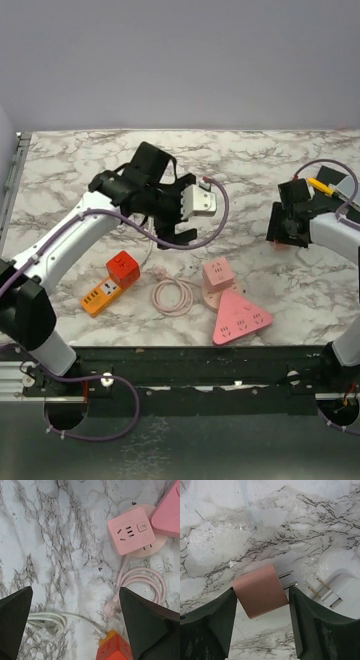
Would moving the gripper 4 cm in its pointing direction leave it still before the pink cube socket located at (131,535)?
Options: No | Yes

Yes

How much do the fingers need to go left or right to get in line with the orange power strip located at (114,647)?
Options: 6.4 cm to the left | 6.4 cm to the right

6.4 cm to the right

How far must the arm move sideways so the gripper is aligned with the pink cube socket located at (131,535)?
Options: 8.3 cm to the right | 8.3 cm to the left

8.3 cm to the right

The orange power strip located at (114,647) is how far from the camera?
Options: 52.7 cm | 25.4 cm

25.4 cm

